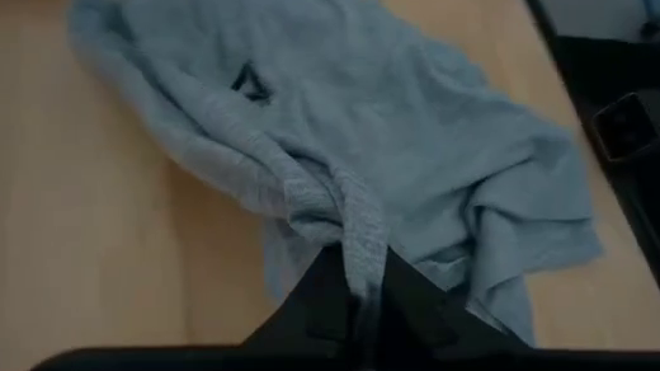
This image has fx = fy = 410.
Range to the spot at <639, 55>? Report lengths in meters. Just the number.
0.411
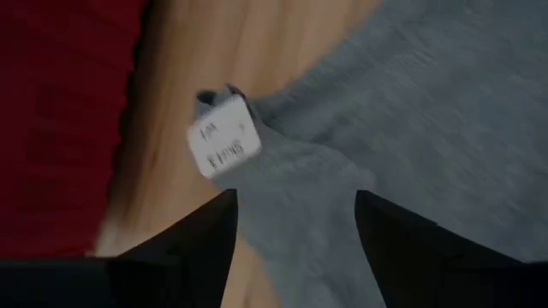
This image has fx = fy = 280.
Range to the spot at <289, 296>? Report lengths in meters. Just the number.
0.200
